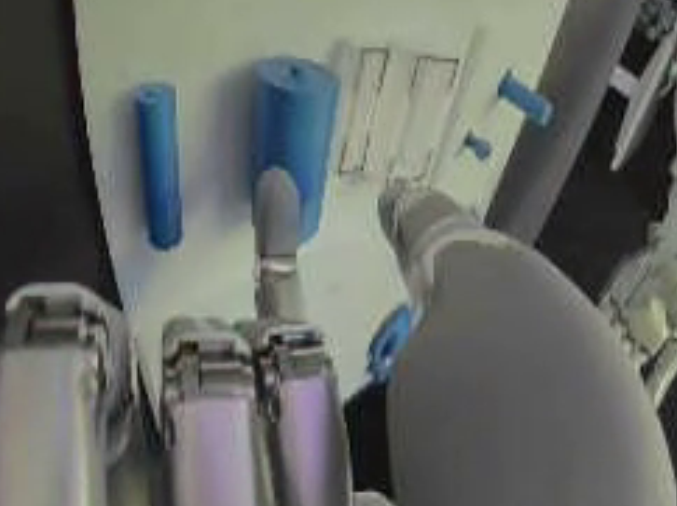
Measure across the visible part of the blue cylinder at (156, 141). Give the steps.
Actual size ≈ 4.9 cm
Opposite edges: (153, 84), (164, 246)
Size in pixels = √((164 − 153)² + (246 − 84)²) = 162 px
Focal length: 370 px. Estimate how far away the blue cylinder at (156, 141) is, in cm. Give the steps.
Depth = focal length × actual size / size in pixels = 370 × 4.9 / 162 = 11.2 cm
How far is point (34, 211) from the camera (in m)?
0.103
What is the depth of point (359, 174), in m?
0.208
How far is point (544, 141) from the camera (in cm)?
46.3
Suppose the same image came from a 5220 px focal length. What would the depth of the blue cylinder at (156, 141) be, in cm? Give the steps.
Depth = focal length × actual size / size in pixels = 5220 × 4.9 / 162 = 157.9 cm
